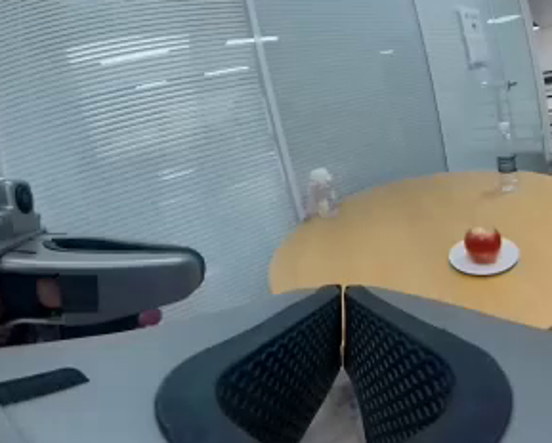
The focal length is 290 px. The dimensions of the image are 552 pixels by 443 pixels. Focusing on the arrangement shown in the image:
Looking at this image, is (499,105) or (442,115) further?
(499,105)

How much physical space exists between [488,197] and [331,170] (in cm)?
70.0

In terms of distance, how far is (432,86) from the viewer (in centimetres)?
143.1

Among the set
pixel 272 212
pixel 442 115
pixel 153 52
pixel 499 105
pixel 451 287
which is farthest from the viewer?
pixel 499 105

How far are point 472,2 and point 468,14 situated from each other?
16.0 cm

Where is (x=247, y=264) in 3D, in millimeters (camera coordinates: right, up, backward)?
(-119, -178, -1250)

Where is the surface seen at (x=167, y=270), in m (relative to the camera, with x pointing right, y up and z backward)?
(-0.059, -0.027, -0.162)

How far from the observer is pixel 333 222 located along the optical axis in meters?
1.032

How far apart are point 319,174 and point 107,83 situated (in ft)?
2.711

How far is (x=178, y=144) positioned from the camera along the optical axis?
3.439ft

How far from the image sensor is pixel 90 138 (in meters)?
0.937

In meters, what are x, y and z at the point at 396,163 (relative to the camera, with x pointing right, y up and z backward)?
(0.643, 0.297, -1.438)

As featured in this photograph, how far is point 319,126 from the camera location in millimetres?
1230

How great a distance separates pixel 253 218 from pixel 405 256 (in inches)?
26.92

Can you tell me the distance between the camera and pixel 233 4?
96.9 cm

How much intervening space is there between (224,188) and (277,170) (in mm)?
233

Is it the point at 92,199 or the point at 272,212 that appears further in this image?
the point at 272,212

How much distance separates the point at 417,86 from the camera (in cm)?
138.8

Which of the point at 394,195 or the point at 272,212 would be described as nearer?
the point at 394,195

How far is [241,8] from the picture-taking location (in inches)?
38.75

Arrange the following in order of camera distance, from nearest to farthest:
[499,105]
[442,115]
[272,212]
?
[272,212], [442,115], [499,105]

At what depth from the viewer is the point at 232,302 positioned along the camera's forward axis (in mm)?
1256

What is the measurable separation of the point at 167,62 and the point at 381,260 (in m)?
0.985
